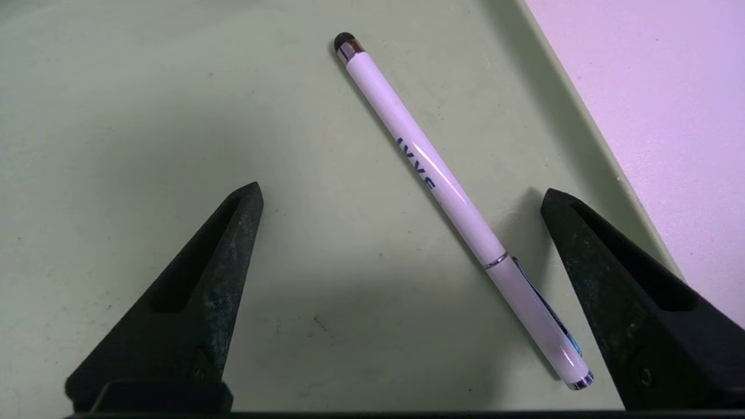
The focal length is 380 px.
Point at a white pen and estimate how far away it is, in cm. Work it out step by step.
Position in the image: (547, 330)
Endpoints: (339, 34), (585, 386)
Apparent size = √((585 - 339)² + (386 - 34)²) = 429 px
Real size ≈ 13.8 cm
Depth = focal length · real size / apparent size = 380 · 13.8 / 429 = 12.2 cm
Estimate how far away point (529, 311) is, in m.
0.12
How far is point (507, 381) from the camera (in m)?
0.12
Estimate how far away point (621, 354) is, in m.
0.08
